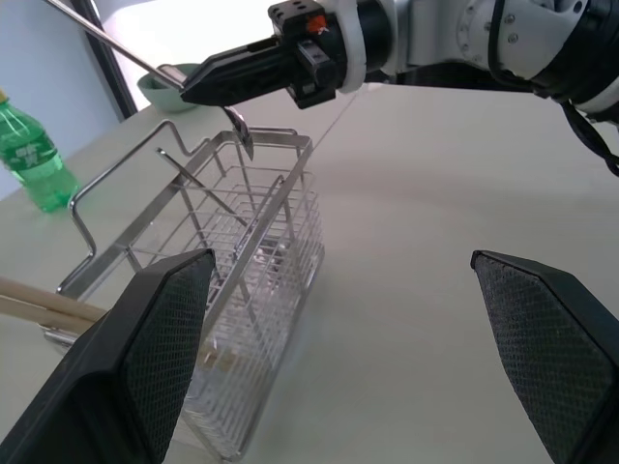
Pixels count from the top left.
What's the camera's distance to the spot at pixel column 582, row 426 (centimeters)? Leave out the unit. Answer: 6.2
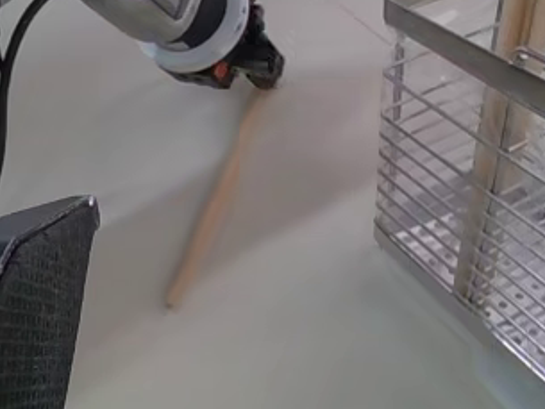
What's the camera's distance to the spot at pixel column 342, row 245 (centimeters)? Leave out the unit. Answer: 36.1
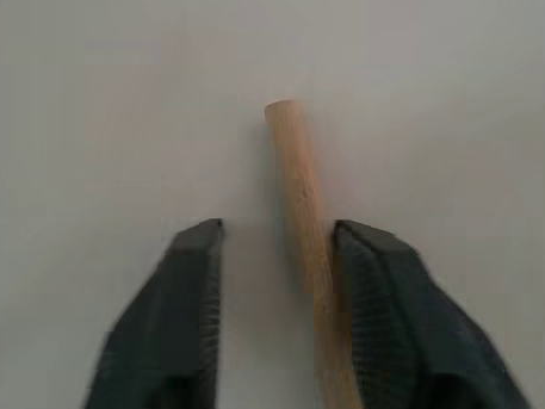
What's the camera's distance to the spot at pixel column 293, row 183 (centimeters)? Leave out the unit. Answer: 10.0
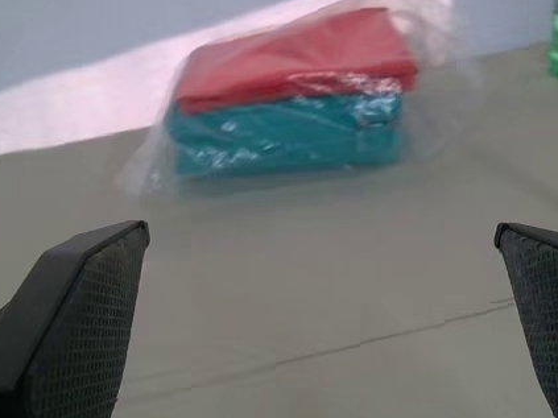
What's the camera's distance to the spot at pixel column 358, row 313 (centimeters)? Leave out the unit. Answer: 33.3
